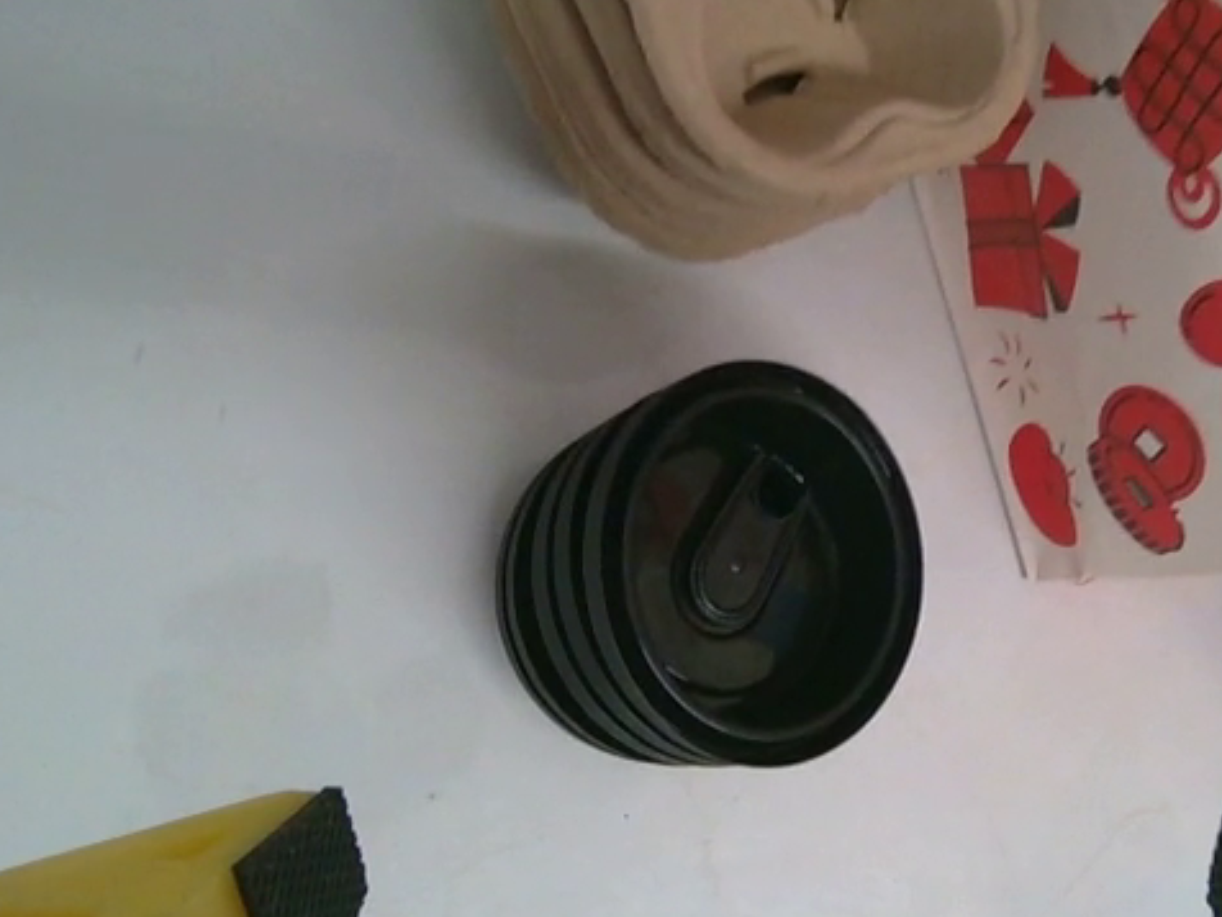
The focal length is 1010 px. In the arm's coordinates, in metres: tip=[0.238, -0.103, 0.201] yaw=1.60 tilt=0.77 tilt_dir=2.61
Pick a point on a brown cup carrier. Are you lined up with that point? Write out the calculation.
Brown cup carrier: pixel (758, 39)
Going straight down, the gripper lands at: (444, 723)
Offset right in the picture ≈ 0.057 m
Offset up in the picture ≈ 0.166 m
Picture right, in the arm's axes = (cos(yaw), sin(yaw)) = (cos(1.60), sin(1.60)) = (-0.029, 1.000)
Picture up, in the arm's axes = (-sin(yaw), cos(yaw)) = (-1.000, -0.029)
Move = offset right × picture right + offset up × picture up = 0.057 × (-0.029, 1.000) + 0.166 × (-1.000, -0.029) = (-0.168, 0.052) m
Target = tip + move = (0.238, -0.103) + (-0.168, 0.052) = (0.070, -0.051) m
Distance to move = √((-0.168)² + 0.052²) = 0.176 m
Lined up (within 0.02 m)? 0.176 ≥ 0.02, so no
